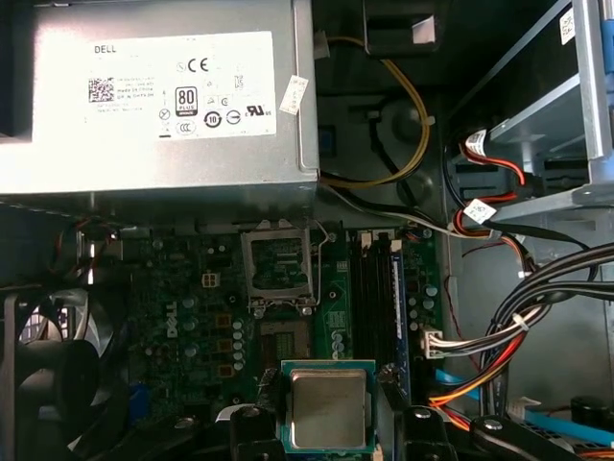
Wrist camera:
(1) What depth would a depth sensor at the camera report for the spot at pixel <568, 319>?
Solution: Depth: 306 mm.
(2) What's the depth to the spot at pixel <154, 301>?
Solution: About 286 mm.
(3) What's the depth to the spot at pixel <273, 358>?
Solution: I'd estimate 280 mm.
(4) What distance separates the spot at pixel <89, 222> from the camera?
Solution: The depth is 223 mm.
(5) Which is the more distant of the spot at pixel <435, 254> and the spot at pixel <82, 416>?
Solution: The spot at pixel <435, 254>, I'd say.
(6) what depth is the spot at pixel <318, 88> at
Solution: That's 295 mm.
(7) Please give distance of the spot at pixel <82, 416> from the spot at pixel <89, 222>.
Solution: That's roughly 107 mm.
